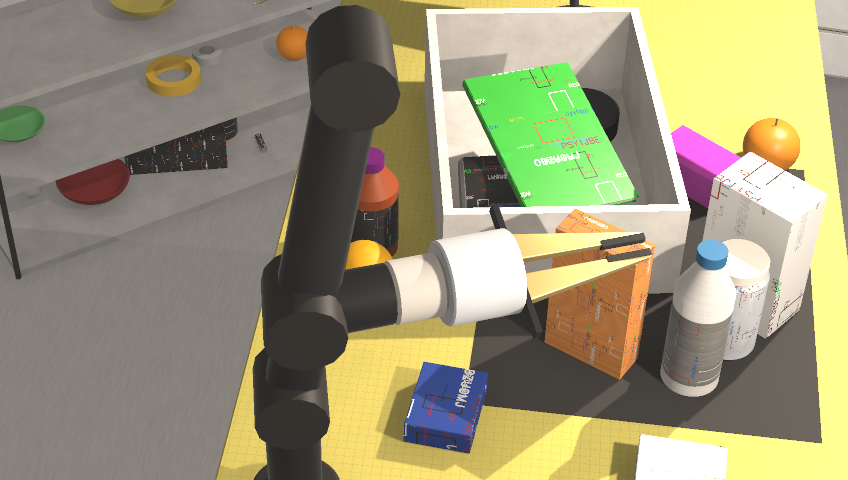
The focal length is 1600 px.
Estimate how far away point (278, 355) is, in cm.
124.7
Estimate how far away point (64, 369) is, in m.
2.914
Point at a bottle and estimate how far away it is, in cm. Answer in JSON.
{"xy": [699, 323], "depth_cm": 157.9}
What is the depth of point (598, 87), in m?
2.031
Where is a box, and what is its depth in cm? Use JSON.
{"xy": [771, 225], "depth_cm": 162.4}
